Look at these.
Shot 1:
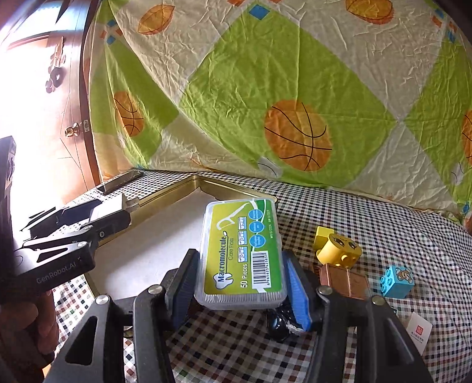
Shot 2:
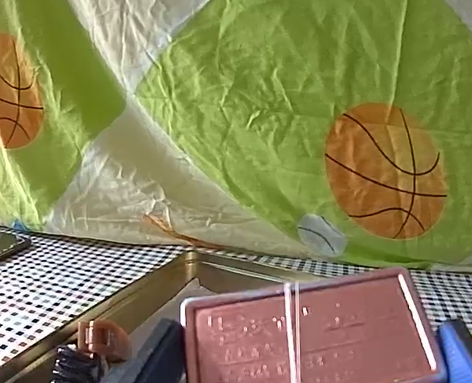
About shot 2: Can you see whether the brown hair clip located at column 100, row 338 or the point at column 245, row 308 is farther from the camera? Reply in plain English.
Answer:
It would be the brown hair clip located at column 100, row 338.
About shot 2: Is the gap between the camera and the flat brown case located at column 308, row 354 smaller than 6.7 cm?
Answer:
No
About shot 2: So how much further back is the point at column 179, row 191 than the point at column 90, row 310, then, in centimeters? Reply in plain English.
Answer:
Just about 23.9 cm.
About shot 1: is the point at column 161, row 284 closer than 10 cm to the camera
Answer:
Yes
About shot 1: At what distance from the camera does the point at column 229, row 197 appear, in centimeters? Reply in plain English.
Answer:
Maybe 36.4 cm.
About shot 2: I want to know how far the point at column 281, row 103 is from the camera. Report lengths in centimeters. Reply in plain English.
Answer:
About 42.7 cm from the camera.
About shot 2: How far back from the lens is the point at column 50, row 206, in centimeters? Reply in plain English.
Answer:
The camera is 49.0 cm from the point at column 50, row 206.
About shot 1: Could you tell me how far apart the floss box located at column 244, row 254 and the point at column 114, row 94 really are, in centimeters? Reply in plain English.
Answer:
About 65.9 cm.
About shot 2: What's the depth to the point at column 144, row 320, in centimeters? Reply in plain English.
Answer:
I'd estimate 31.2 cm.
